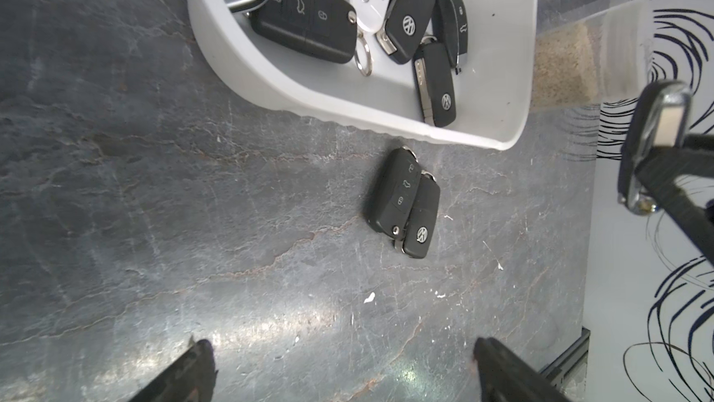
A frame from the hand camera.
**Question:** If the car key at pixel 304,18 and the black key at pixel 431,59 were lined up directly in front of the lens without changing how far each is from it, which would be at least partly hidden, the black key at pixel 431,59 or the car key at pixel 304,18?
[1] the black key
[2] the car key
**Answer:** 1

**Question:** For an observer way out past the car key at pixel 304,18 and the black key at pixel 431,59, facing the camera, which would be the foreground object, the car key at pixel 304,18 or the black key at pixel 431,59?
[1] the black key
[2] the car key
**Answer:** 1

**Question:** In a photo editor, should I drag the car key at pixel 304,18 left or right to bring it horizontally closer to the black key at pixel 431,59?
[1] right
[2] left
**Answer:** 1

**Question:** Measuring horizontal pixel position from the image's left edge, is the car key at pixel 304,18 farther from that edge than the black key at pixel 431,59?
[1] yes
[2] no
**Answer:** 2

